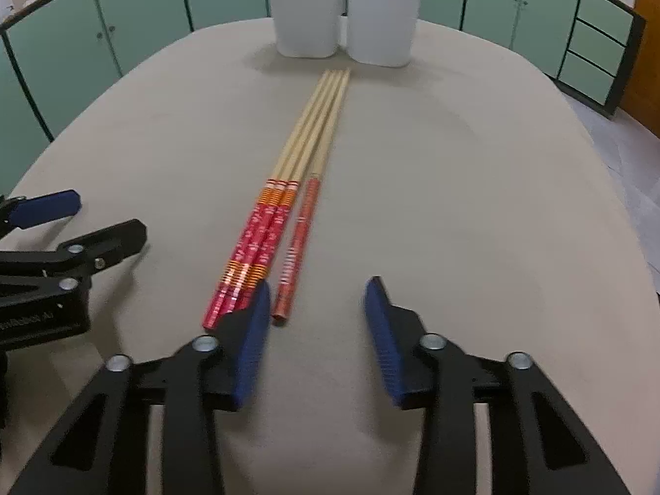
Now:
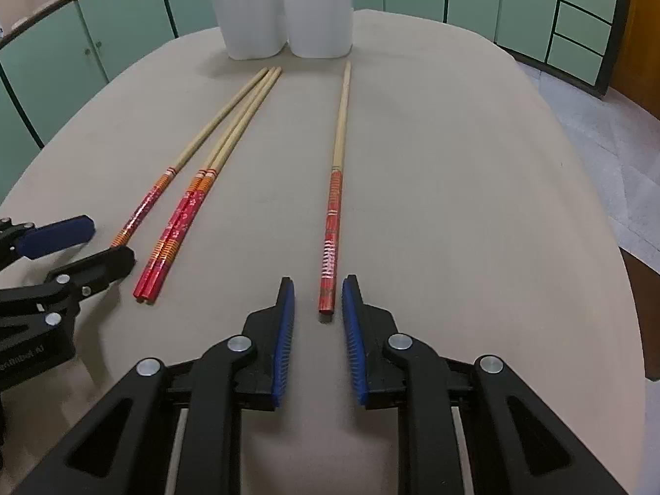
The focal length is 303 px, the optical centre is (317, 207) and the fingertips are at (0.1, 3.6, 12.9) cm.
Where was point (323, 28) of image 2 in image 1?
[387, 34]
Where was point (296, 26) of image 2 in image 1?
[357, 29]
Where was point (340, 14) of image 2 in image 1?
[406, 22]
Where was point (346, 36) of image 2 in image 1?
[408, 45]
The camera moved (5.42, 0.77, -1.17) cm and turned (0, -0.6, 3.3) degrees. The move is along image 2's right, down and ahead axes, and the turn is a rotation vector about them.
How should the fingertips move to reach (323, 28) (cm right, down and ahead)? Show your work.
In image 1: (387, 34)
Lens distortion: too large to triangulate
Depth by eye ≈ 26.2 cm
Right of the camera ≈ 0.6 cm
Down from the camera ≈ -17.8 cm
From the fingertips = (right, down, depth) − fingertips = (0.6, -17.8, 26.2) − (0.1, 3.6, 12.9) = (0.5, -21.4, 13.3) cm
Is that point where the fingertips would close? no
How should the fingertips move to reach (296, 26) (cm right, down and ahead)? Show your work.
In image 1: (357, 29)
Lens distortion: too large to triangulate
Depth by eye ≈ 26.8 cm
Right of the camera ≈ -2.1 cm
Down from the camera ≈ -18.4 cm
From the fingertips = (right, down, depth) − fingertips = (-2.1, -18.4, 26.8) − (0.1, 3.6, 12.9) = (-2.2, -22.0, 13.9) cm
Is that point where the fingertips would close? no
